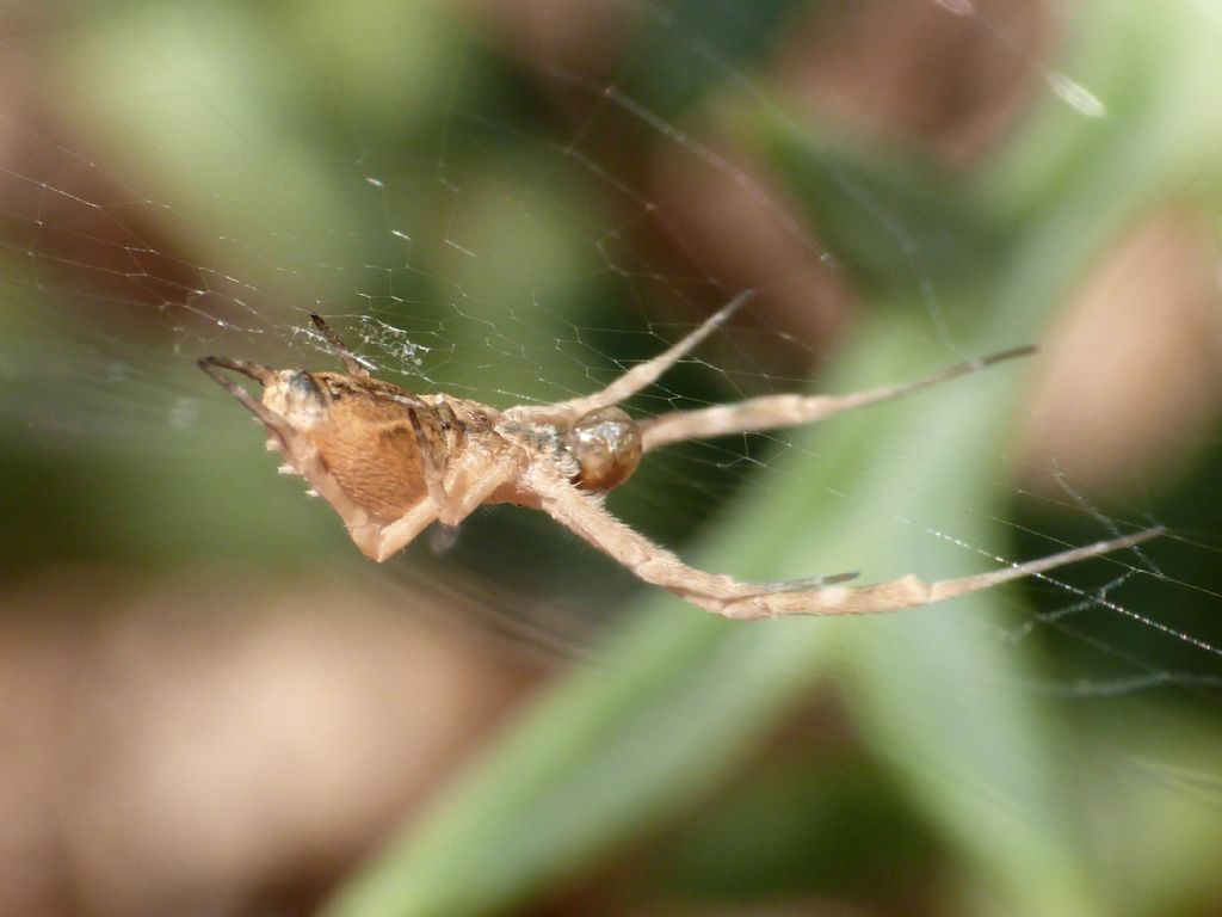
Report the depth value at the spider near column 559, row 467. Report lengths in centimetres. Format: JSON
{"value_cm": 3.2}
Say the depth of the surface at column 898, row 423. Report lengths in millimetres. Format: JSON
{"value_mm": 36}
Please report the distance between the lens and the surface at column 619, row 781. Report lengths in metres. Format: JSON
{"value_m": 0.036}
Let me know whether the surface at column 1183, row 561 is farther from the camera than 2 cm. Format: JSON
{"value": true}
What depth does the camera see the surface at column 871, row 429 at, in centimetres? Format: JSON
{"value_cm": 3.6}
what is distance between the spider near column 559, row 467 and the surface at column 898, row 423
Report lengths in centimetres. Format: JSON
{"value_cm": 0.8}
